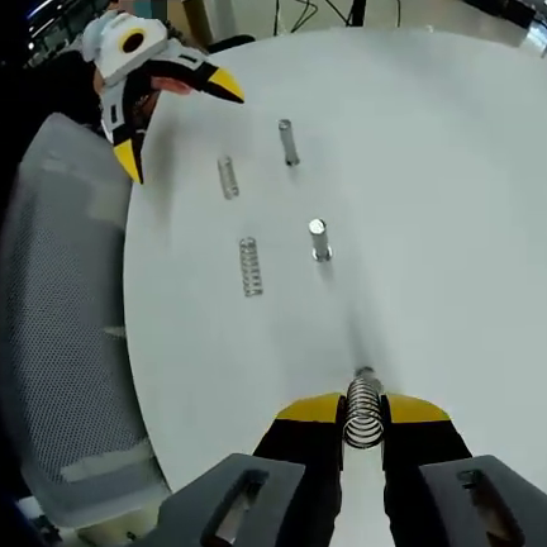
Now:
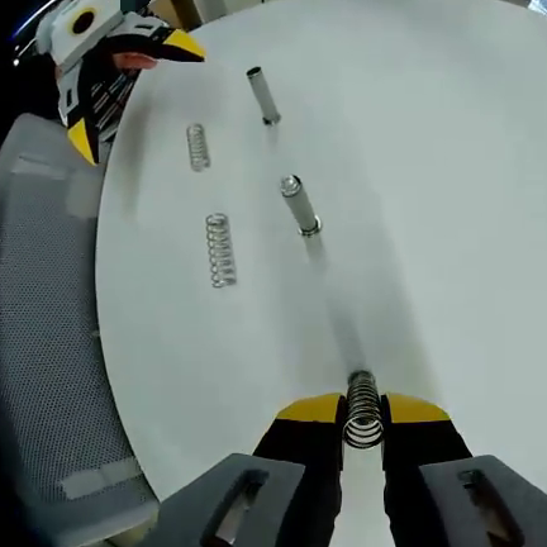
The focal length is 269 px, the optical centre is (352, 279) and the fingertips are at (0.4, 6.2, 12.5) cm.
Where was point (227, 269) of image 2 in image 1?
[256, 283]
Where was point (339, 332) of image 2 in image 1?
[345, 342]
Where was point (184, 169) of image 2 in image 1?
[216, 195]
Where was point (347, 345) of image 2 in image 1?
[350, 353]
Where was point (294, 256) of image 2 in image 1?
[309, 277]
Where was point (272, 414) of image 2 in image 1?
[274, 414]
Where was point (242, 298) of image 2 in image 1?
[263, 310]
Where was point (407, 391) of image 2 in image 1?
[405, 393]
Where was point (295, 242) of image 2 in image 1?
[310, 265]
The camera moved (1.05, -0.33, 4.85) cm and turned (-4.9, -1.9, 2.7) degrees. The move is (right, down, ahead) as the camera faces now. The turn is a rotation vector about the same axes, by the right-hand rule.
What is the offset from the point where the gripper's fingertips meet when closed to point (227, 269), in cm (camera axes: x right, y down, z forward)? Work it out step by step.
Same point in image 1: (256, 283)
Lens distortion: too large to triangulate
Estimated depth ≈ 17.1 cm
Right of the camera ≈ -8.6 cm
Down from the camera ≈ -0.7 cm
From the fingertips = (right, down, depth) − fingertips = (-8.6, -0.7, 17.1) − (0.4, 6.2, 12.5) = (-9.0, -6.9, 4.6) cm
Between the fingers? no
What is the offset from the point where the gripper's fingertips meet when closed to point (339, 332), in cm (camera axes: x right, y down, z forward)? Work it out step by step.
Same point in image 1: (345, 342)
Lens distortion: small
With the camera's turn undone = (345, 342) rotated by (4.9, 1.9, -2.7) degrees = (356, 318)
Disparity in x = 356 − 339 = 17 px
Pixels from centre = 356 − 352 = 4 px
Depth = (focal length × move right − pixels from centre × move ahead) / disparity = (269 × 1.05 − 4 × 4.85) / 17 = (282.45 − 19.4) / 17 = 263.05 / 17 = 15.5 cm
Right of the camera = (x − centre x) × depth / focal length = (339 − 352) × 15.5 / 269 = -0.7 cm
Down from the camera = (y − centre y) × depth / focal length = (332 − 279) × 15.5 / 269 = 3.1 cm
From the fingertips = (right, down, depth) − fingertips = (-0.7, 3.1, 15.5) − (0.4, 6.2, 12.5) = (-1.1, -3.1, 3.0) cm
Between the fingers? no
